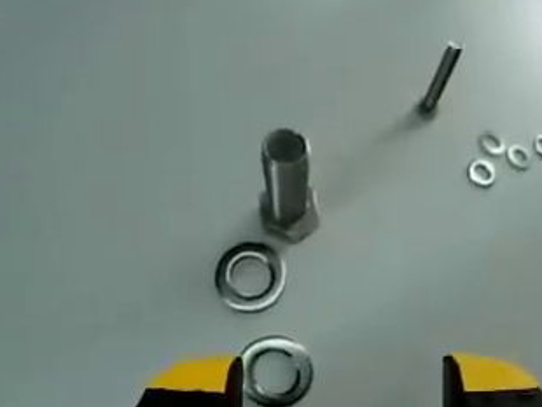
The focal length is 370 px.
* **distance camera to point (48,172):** 22.4 centimetres
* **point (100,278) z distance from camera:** 19.2 centimetres
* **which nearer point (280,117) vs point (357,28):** point (280,117)
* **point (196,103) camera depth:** 23.8 centimetres
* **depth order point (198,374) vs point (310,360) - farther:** point (310,360)
